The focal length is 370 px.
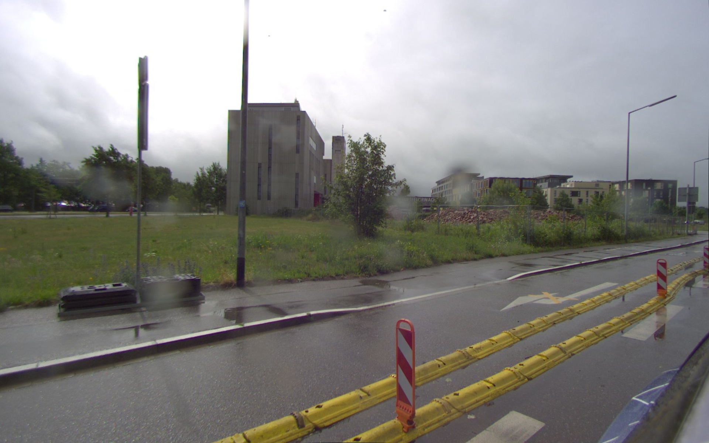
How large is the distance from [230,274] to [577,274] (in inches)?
347

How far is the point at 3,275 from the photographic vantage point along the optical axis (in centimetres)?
655

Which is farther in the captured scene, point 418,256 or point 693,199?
point 693,199

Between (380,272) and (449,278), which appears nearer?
(449,278)

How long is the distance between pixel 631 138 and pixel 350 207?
19.4 metres

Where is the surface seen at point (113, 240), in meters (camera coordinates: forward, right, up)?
(16.43, -10.59, -1.02)

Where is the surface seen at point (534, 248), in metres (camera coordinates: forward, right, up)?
(15.45, 7.81, -1.27)

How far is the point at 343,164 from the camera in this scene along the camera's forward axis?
19.7 metres

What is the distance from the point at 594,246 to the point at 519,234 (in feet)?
17.3

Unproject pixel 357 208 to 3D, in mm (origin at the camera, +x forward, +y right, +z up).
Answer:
(18434, 375, 439)

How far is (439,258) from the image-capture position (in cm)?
1108

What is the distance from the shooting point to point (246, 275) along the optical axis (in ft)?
24.0

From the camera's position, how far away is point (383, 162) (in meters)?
19.0

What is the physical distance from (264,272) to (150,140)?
11.6 feet

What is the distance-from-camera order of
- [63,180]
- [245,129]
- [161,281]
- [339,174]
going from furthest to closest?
[63,180], [339,174], [245,129], [161,281]

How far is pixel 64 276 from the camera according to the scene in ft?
22.7

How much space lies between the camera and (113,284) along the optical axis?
17.6 ft

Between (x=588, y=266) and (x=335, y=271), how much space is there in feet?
28.7

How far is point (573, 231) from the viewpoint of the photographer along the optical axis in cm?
1916

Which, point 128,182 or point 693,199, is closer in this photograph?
point 693,199

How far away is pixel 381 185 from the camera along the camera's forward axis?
1863 cm

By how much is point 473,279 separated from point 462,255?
331cm

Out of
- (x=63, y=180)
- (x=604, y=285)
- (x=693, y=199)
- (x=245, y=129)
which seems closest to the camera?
(x=245, y=129)
